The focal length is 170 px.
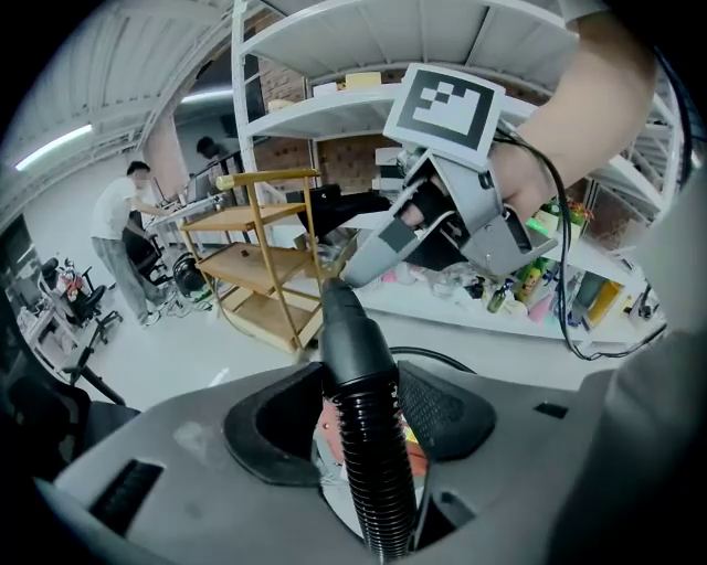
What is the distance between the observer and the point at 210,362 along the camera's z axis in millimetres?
718

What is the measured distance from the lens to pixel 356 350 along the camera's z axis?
4.05 inches

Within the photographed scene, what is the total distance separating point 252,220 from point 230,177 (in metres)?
0.14

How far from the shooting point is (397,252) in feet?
0.40

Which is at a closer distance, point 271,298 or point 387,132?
point 387,132

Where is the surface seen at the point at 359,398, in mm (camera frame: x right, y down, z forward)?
(2, 77, 96)

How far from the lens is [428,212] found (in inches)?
4.20

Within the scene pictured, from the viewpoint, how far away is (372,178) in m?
1.03

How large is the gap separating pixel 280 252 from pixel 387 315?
2.199ft

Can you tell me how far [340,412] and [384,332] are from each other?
0.80 meters

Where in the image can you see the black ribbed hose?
(375, 486)

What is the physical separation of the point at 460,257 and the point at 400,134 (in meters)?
0.14

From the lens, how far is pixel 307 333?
2.526ft

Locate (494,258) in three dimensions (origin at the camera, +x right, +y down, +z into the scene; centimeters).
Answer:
(10.6, -1.8, 10.7)

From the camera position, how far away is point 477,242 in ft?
0.35

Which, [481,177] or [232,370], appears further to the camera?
[232,370]

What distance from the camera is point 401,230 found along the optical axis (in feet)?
0.37

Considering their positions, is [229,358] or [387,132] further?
[229,358]
